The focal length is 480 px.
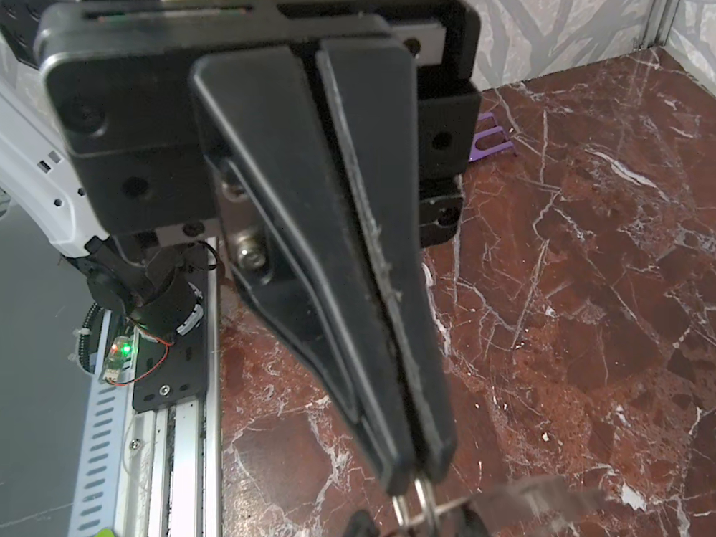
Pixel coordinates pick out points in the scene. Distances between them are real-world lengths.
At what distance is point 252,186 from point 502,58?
2.547 feet

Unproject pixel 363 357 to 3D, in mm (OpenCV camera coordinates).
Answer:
(1, 13, 79)

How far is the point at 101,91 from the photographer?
10.0 cm

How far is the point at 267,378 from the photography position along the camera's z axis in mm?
506

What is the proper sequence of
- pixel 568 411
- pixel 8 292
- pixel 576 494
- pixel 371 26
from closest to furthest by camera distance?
pixel 371 26, pixel 576 494, pixel 568 411, pixel 8 292

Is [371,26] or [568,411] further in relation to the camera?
[568,411]

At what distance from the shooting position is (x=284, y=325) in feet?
0.395

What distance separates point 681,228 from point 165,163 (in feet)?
1.880

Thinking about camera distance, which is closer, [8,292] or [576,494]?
[576,494]

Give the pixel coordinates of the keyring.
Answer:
[533,507]

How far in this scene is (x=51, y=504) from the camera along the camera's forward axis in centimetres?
47.3

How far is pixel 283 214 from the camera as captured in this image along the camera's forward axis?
8.7cm

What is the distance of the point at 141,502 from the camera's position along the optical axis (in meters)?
0.459

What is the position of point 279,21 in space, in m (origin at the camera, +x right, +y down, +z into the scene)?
(-0.017, -0.052, 0.110)

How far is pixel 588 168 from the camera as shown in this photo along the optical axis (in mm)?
593

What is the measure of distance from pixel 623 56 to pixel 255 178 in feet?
2.678

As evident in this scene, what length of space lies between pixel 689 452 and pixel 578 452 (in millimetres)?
93

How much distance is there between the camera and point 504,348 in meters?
0.475
